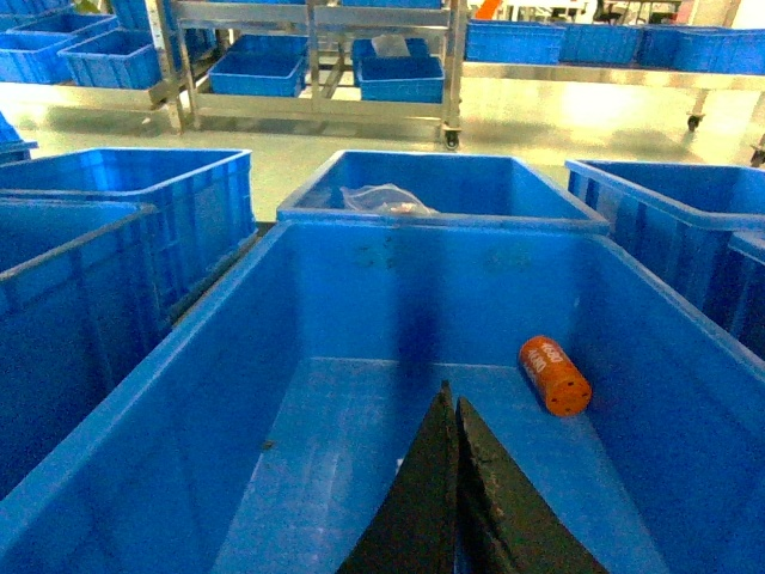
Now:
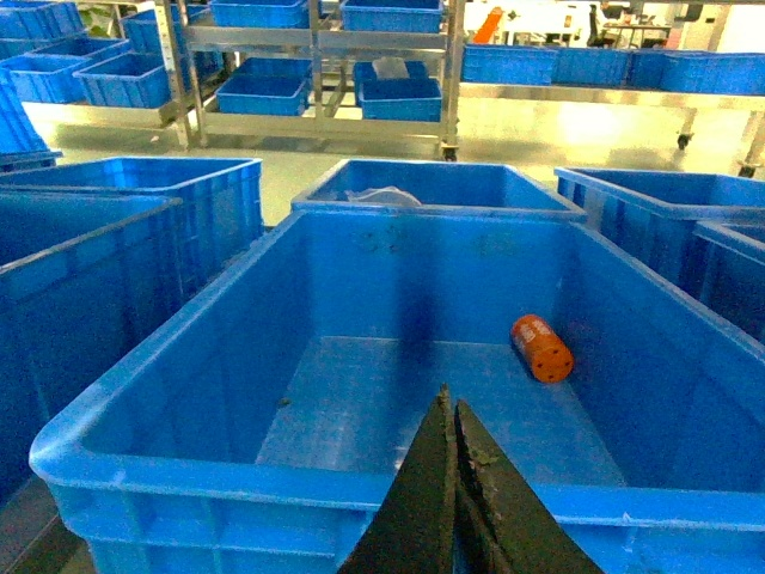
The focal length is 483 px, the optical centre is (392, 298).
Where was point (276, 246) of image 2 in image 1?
[258, 268]
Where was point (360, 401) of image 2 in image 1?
[353, 440]
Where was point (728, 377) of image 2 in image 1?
out of view
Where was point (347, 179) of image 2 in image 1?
[342, 174]
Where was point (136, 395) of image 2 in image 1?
[38, 537]
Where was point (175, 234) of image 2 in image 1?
[147, 246]
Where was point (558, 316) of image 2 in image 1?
[574, 339]
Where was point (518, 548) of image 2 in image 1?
on the gripper
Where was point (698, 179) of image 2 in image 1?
[719, 173]
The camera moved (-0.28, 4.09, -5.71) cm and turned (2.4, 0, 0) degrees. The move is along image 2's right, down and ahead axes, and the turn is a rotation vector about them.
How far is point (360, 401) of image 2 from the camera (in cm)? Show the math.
Same point in image 1: (353, 440)
Lens distortion: small
Without the rotation = (353, 440) rotated by (-2.4, 0, 0) degrees = (352, 462)
Parallax in y = 462 − 401 = 61 px
Pixels from centre = 462 − 298 = 164 px
Depth = (focal length × move down − pixels from centre × move ahead) ÷ parallax = (483 × 4.09 − 164 × (-5.71)) ÷ 61 = (1975.47 − (-936.44)) ÷ 61 = 2911.91 ÷ 61 = 47.7 cm
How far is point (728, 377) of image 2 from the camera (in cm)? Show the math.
Same point in image 1: out of view, so can't triangulate
Depth by eye ≈ 26.1 cm
